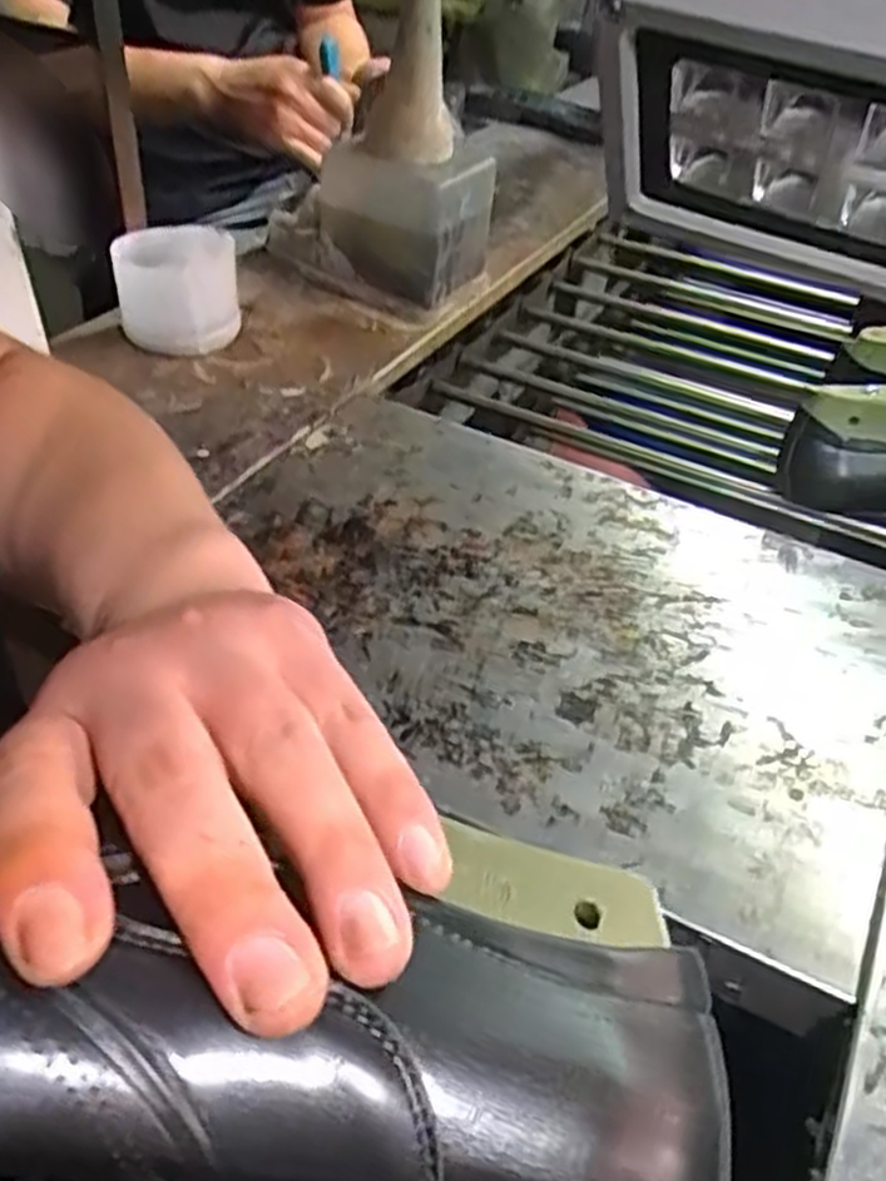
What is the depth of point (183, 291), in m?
0.70
